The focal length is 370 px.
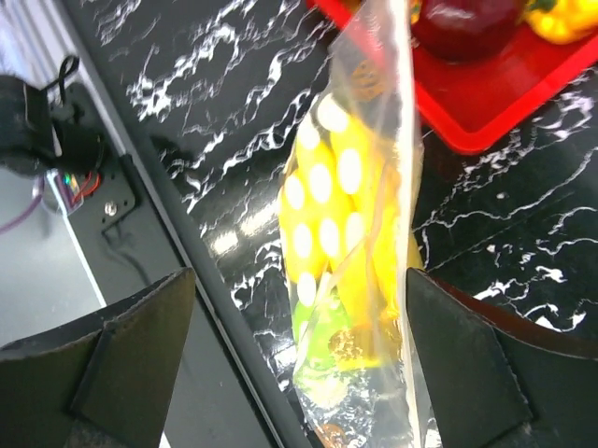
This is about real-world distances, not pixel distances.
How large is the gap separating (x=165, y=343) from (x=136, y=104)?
428mm

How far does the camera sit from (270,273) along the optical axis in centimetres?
40.0

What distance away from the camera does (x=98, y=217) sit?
46.2cm

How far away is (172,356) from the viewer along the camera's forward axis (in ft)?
0.403

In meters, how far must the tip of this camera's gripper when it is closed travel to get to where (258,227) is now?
0.262

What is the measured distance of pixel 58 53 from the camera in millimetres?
503

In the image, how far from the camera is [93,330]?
0.083 meters

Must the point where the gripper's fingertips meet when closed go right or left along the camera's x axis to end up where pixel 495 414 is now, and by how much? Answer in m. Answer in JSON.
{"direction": "right", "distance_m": 0.044}

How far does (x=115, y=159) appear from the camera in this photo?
17.92 inches

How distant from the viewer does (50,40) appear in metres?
0.508

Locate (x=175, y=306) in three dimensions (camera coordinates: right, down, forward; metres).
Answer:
(-0.044, 0.027, 0.125)

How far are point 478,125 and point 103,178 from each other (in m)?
0.434

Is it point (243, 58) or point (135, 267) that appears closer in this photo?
point (243, 58)

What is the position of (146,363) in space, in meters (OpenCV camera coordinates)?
(-0.044, 0.038, 0.102)

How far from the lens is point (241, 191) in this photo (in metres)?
0.413

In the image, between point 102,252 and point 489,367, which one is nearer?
point 489,367

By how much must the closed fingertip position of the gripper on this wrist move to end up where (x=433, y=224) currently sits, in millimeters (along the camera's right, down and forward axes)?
(127, -23, 203)

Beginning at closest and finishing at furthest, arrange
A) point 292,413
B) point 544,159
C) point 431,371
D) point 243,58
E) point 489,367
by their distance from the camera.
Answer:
point 489,367 < point 431,371 < point 544,159 < point 292,413 < point 243,58

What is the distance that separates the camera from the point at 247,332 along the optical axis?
40.7 centimetres

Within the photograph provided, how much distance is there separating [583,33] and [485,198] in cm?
14.6

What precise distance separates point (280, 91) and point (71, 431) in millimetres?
383

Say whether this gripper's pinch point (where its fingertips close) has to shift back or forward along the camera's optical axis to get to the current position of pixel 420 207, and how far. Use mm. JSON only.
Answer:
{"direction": "forward", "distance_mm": 207}

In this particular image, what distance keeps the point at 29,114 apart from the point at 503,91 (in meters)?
0.448

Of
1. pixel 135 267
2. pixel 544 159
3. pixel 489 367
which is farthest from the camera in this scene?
pixel 135 267

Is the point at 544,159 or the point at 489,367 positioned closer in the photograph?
the point at 489,367

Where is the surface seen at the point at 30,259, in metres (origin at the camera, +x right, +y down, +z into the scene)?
(-0.378, 0.044, 0.502)

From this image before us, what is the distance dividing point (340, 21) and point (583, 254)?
28.9 cm
